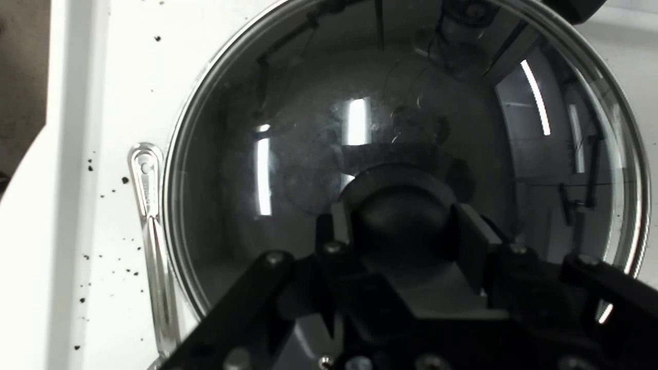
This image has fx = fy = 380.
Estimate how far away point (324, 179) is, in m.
0.212
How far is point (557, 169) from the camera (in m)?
0.207
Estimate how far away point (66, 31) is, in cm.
30.2
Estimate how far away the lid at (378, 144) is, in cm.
20.0
